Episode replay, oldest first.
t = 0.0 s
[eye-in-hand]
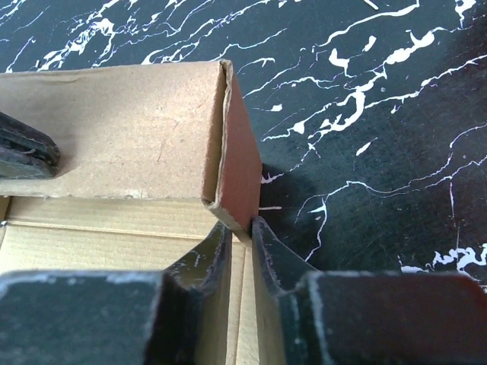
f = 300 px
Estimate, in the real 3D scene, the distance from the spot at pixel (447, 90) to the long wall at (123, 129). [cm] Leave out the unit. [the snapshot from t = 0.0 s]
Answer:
16.4
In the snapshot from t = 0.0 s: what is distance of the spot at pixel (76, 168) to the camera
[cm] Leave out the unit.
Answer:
10.1
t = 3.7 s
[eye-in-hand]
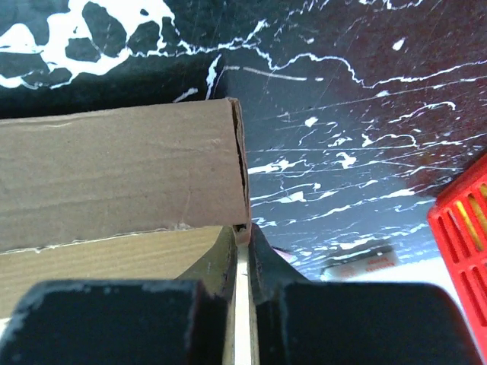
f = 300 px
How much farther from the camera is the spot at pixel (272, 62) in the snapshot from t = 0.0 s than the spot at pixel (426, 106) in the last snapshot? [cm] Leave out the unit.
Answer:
4.0
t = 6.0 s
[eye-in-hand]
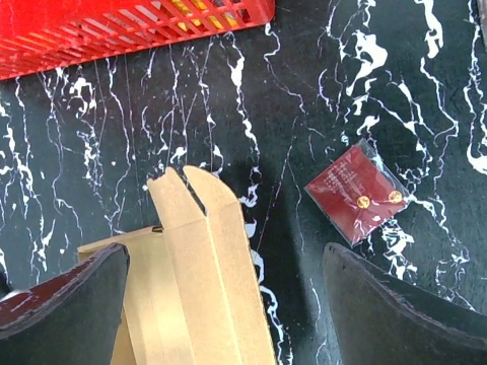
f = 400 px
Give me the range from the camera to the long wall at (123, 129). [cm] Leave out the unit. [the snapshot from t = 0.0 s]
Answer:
10.2
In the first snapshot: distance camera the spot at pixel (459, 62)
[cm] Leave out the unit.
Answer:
16.0
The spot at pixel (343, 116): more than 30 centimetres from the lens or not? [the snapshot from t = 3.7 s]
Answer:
No.
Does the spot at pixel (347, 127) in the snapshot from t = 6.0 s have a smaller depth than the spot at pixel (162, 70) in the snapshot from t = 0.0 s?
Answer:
No.
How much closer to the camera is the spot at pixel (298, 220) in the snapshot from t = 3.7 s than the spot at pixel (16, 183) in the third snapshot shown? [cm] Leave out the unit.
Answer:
22.2
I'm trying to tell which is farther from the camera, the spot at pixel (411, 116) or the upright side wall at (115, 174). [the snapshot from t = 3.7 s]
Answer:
spot at pixel (411, 116)
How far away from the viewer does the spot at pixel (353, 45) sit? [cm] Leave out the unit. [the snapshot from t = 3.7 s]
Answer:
11.6
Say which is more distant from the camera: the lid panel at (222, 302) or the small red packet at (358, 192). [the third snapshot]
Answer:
small red packet
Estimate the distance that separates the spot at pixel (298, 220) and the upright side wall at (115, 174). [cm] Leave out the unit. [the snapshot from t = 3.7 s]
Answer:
19.2
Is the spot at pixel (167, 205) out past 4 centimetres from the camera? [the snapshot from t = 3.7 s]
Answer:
Yes.
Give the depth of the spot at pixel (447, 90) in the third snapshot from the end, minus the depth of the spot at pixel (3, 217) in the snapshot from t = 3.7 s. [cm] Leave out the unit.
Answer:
7.1
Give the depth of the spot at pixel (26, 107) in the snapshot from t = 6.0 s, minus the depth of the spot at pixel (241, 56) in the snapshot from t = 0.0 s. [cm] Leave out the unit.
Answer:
26.9
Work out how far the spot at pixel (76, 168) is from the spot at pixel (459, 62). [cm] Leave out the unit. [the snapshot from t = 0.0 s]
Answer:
19.4
